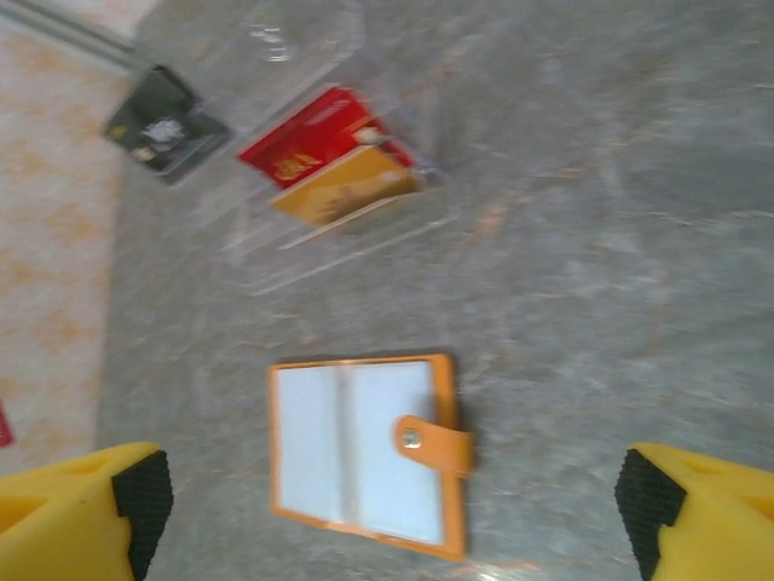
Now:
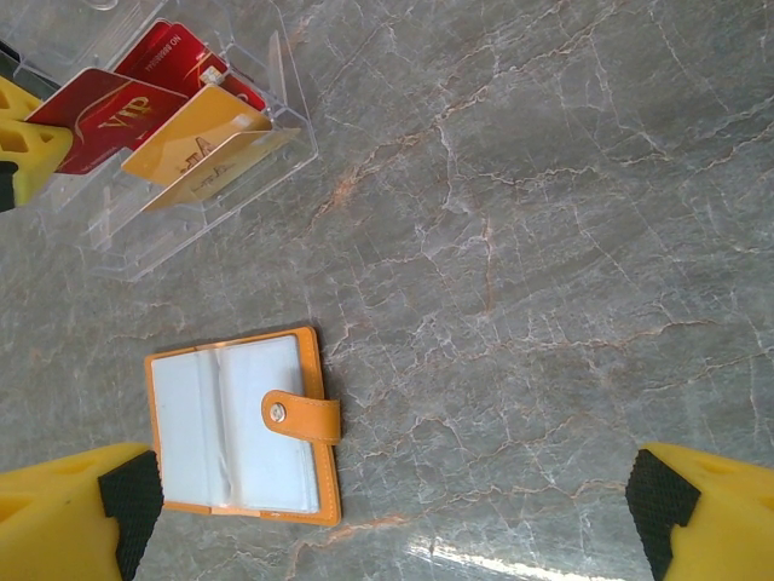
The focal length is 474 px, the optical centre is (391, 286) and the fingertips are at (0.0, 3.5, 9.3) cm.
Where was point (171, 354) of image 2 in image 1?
[296, 365]
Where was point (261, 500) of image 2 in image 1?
[381, 523]
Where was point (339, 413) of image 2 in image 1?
[471, 446]
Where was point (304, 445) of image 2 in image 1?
[433, 474]
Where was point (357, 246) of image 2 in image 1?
[502, 277]
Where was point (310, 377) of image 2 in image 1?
[444, 405]
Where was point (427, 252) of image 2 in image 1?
[582, 290]
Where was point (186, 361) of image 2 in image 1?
[312, 374]
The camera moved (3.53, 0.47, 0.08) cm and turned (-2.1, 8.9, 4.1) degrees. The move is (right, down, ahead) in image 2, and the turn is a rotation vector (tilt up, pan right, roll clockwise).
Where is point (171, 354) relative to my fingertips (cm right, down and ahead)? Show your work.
Same point in image 1: (296, 365)
Lens distortion: small
With the camera's turn undone = (296, 365) rotated by (2.1, -8.9, -4.1) degrees = (223, 360)
Shift in x = 223 - 171 = 52 px
Pixels from centre = 223 - 391 = -168 px
Depth = (focal length × move right - pixels from centre × move ahead) / shift = (474 × 3.53 - (-168) × 0.08) / 52 = (1673.22 - (-13.44)) / 52 = 1686.66 / 52 = 32.4 cm
Right of the camera ≈ -15.2 cm
Down from the camera ≈ 4.6 cm
Offset = (right, down, depth) - fingertips = (-15.2, 4.6, 32.4) - (0.0, 3.5, 9.3) = (-15.2, 1.1, 23.1) cm
Would the fingertips close on that exact spot? no
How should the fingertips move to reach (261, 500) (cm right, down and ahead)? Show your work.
Same point in image 1: (381, 523)
Lens distortion: small
With the camera's turn undone = (381, 523) rotated by (2.1, -8.9, -4.1) degrees = (324, 507)
Shift in x = 324 - 261 = 63 px
Pixels from centre = 324 - 391 = -67 px
Depth = (focal length × move right - pixels from centre × move ahead) / shift = (474 × 3.53 - (-67) × 0.08) / 63 = (1673.22 - (-5.36)) / 63 = 1678.58 / 63 = 26.6 cm
Right of the camera = (x - centre x) × depth / focal length = (261 - 391) × 26.6 / 474 = -7.3 cm
Down from the camera = (y - centre y) × depth / focal length = (500 - 286) × 26.6 / 474 = 12.0 cm
Offset = (right, down, depth) - fingertips = (-7.3, 12.0, 26.6) - (0.0, 3.5, 9.3) = (-7.3, 8.5, 17.3) cm
Would the fingertips close on that exact spot? no
